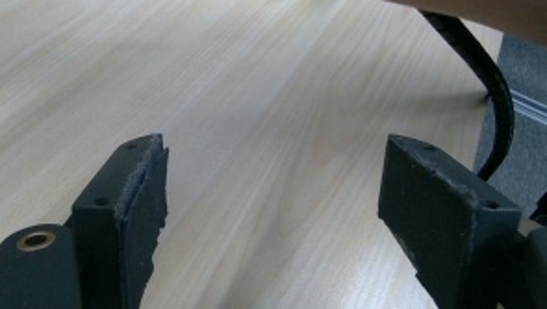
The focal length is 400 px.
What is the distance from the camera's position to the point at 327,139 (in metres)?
0.204

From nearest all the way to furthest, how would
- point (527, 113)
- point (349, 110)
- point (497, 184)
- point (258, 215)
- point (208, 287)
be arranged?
point (208, 287), point (258, 215), point (349, 110), point (497, 184), point (527, 113)

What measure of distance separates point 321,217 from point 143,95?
0.105 meters

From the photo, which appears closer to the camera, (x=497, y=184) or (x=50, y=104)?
(x=50, y=104)

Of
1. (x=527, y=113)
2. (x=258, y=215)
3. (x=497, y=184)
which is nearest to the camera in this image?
(x=258, y=215)

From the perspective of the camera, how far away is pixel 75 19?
0.217 meters

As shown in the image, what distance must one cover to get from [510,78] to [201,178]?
1.411m

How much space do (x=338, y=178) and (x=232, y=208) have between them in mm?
53

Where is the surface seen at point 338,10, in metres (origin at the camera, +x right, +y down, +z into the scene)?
(0.043, -0.098, 0.272)

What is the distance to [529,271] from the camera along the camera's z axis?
6.8 cm

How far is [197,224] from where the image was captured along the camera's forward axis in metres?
0.163

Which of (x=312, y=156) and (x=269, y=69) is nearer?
(x=312, y=156)

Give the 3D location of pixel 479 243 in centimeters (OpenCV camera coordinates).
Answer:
(3.6, 1.6, 7.4)

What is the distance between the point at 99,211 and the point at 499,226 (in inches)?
2.72

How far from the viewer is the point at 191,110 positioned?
19.7cm

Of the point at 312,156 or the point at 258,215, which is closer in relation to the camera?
the point at 258,215

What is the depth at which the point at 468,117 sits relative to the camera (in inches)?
9.23

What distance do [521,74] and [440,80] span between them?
1.314 metres

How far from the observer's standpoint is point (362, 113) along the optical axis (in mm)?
220

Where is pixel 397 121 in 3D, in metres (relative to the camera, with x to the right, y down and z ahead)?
(0.066, -0.018, 0.221)

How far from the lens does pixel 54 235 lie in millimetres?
65

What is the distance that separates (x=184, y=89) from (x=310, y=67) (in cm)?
7.5

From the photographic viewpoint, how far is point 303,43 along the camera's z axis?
0.800 ft
